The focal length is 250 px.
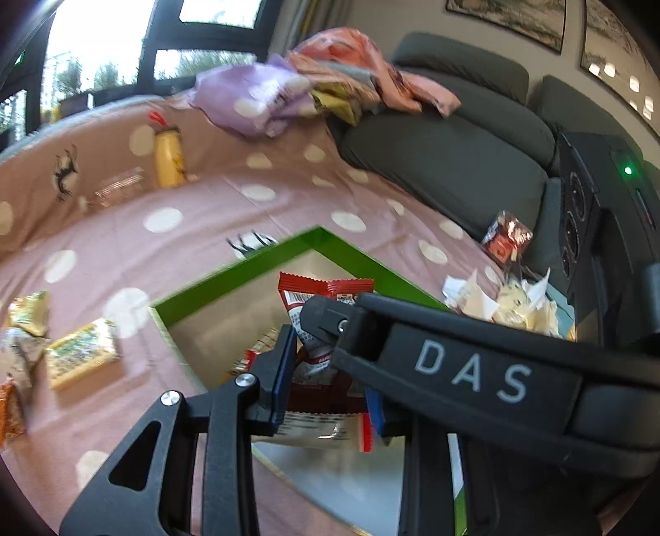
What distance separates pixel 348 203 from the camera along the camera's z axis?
55.3 centimetres

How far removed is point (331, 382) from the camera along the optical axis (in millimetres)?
111

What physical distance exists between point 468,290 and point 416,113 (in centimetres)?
64.4

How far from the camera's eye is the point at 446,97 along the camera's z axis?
1.947 ft

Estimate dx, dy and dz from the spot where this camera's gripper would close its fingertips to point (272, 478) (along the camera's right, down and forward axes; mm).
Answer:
(-45, 127, 12)

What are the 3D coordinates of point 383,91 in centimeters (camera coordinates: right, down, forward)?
(16.2, -55.0, 62.7)

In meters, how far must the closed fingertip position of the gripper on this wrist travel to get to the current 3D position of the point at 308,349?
0.020

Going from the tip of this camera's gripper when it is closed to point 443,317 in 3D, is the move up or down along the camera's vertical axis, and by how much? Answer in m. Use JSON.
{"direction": "up", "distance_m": 0.026}

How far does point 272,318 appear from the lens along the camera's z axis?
266 millimetres

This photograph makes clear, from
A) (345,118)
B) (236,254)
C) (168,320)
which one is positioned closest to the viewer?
(168,320)

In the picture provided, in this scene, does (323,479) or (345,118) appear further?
(345,118)

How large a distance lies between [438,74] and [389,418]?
1.062 meters

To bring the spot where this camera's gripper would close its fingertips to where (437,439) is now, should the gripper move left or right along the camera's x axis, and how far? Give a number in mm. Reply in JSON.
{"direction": "right", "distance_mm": 28}

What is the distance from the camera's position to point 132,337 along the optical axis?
0.199 meters

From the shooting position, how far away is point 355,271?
28.4 cm

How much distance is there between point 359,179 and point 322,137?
0.198m

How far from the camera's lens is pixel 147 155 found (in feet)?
1.338

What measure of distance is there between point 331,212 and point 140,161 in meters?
0.445

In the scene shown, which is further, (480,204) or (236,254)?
(480,204)

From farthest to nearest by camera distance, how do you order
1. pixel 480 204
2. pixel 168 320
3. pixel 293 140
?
pixel 293 140, pixel 480 204, pixel 168 320

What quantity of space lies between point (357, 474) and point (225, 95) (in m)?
0.708

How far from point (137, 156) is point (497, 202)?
35.69 inches

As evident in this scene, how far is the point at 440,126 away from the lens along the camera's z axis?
25.36 inches

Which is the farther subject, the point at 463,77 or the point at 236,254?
the point at 463,77

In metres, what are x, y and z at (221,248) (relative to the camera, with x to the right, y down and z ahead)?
(-0.154, -0.030, 0.333)

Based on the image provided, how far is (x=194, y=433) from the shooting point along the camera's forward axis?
0.061 metres

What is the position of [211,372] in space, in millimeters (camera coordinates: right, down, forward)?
(-109, 94, 201)
